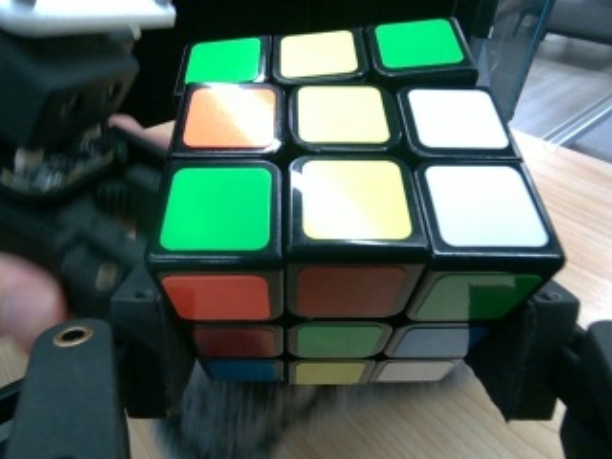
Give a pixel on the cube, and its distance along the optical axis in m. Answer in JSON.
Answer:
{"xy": [345, 192], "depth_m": 0.068}

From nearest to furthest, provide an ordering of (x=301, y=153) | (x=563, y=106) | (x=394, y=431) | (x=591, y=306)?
(x=301, y=153) < (x=394, y=431) < (x=591, y=306) < (x=563, y=106)

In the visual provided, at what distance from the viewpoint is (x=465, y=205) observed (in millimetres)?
68

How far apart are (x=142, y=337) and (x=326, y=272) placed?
3.3 centimetres

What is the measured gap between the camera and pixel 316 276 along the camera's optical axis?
0.065 meters

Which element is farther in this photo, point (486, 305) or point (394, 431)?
point (394, 431)

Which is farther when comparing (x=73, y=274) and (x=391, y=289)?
(x=73, y=274)

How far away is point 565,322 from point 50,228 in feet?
0.447

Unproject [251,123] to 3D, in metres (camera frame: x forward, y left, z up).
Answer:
(0.075, 0.010, 0.019)

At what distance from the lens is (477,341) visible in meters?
0.086

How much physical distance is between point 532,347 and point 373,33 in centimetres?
6.8

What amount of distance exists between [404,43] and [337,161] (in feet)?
0.111

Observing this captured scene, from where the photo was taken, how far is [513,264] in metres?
0.064

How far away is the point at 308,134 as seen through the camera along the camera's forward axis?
7.4 cm

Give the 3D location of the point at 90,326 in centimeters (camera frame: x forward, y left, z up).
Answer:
(6.5, 3.5, -1.6)

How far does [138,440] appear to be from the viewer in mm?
208

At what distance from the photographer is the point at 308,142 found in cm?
7.3

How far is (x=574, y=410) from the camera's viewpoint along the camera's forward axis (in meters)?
0.068
